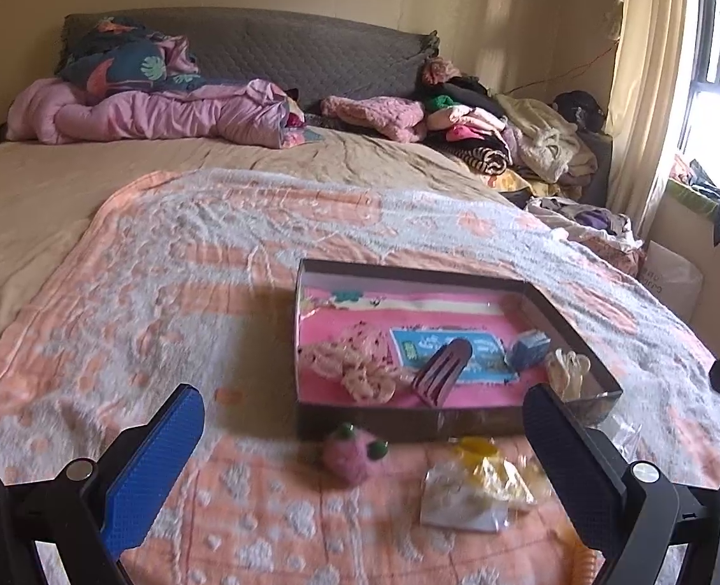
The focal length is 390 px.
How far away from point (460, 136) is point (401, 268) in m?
1.468

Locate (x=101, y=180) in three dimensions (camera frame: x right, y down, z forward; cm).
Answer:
(-58.5, -24.9, 72.3)

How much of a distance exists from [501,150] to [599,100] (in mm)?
827

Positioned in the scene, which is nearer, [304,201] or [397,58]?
[304,201]

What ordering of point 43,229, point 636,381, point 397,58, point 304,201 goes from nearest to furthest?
point 636,381 < point 43,229 < point 304,201 < point 397,58

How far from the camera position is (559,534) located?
0.221 meters

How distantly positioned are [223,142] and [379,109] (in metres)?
0.790

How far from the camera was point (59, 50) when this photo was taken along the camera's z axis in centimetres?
142.9

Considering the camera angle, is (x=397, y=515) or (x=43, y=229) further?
(x=43, y=229)

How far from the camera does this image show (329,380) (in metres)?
0.301

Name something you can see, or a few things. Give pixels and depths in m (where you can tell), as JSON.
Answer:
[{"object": "dark red comb clip", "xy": [443, 374], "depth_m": 0.339}, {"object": "pink scrunchie", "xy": [355, 362], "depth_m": 0.312}, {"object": "pale clip", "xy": [568, 369], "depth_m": 0.335}, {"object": "clear packet", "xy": [480, 480]}, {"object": "shallow dark box", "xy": [425, 426], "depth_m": 0.276}]

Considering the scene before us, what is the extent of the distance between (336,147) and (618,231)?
1.206 meters

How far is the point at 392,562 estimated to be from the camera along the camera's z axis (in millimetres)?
199

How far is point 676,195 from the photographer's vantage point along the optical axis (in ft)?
4.650

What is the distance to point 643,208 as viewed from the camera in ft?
4.947

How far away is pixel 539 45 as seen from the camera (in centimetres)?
214.2

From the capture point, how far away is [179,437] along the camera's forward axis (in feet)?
0.296

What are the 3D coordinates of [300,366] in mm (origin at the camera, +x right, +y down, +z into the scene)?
(-46, 57, 300)
